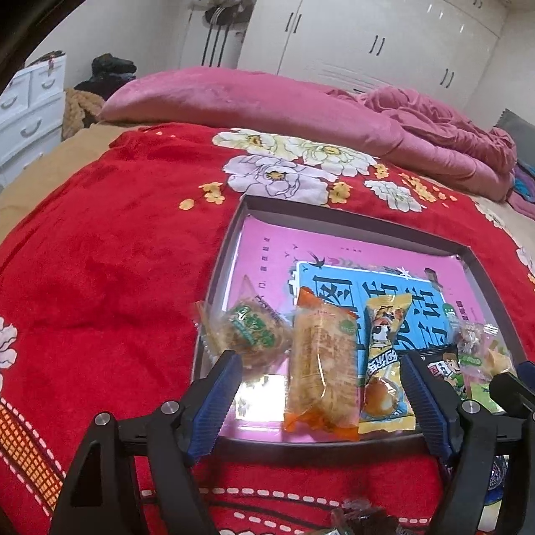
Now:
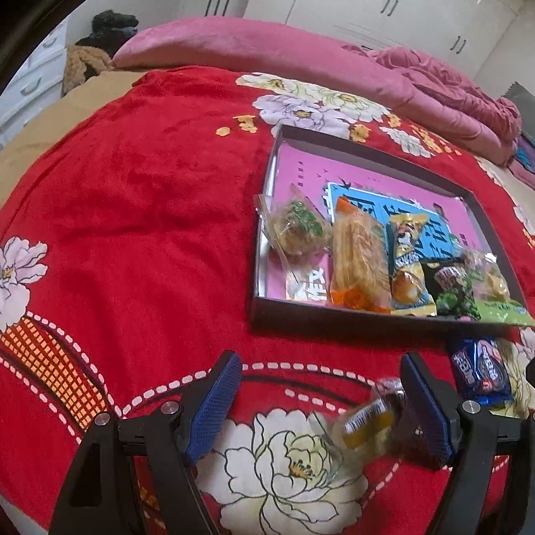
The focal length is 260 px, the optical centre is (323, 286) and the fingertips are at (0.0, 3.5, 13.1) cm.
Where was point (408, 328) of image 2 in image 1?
[380, 446]
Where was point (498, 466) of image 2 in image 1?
out of view
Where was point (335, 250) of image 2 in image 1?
[293, 358]
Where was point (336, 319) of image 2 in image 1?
[290, 448]
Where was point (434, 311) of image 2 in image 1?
[413, 424]
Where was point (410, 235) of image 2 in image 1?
[387, 328]
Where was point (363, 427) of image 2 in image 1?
out of view
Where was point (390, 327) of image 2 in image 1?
[357, 449]
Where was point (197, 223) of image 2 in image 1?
[145, 323]
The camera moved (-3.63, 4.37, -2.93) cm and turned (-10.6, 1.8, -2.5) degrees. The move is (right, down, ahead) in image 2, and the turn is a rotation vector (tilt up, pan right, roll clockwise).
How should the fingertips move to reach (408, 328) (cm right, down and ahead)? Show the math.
In image 1: (380, 446)
Lens distortion: too large to triangulate
Depth by eye ≈ 18.7 cm
Right of the camera ≈ 6.3 cm
Down from the camera ≈ 3.2 cm
Offset = (right, down, depth) − fingertips = (6.3, 3.2, 18.7) − (0.0, 3.5, 13.1) = (6.3, -0.3, 5.6) cm
Between the fingers? no
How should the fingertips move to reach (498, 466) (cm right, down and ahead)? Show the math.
In image 1: out of view, so can't triangulate
Depth by eye ≈ 15.3 cm
Right of the camera ≈ 16.1 cm
Down from the camera ≈ 16.6 cm
Offset = (right, down, depth) − fingertips = (16.1, 16.6, 15.3) − (0.0, 3.5, 13.1) = (16.1, 13.1, 2.2) cm
Between the fingers? no
